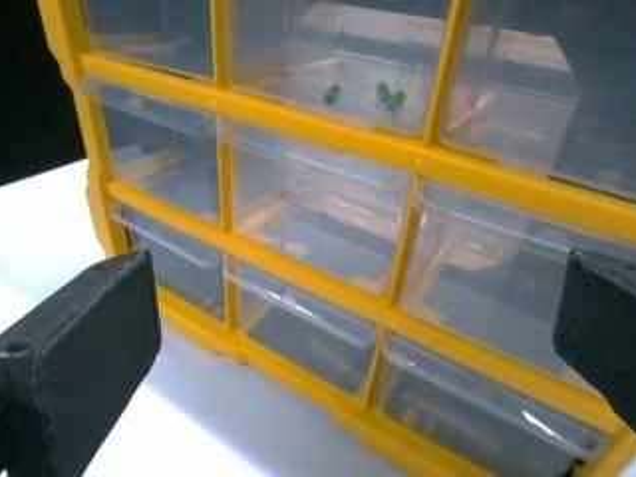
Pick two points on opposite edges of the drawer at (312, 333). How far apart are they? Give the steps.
True size ≈ 10.5 cm
Opposite edges: (239, 297), (369, 362)
Size in the image = √((369 - 239)² + (362 - 297)²) = 145 px
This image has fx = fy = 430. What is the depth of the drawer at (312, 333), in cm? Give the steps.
Distance from the camera = focal length × true size / size in the image = 430 × 10.5 / 145 = 31.1 cm
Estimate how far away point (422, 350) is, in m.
0.234
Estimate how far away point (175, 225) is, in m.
0.309
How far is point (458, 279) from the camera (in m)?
0.210
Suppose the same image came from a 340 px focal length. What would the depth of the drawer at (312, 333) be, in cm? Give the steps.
Distance from the camera = focal length × true size / size in the image = 340 × 10.5 / 145 = 24.6 cm
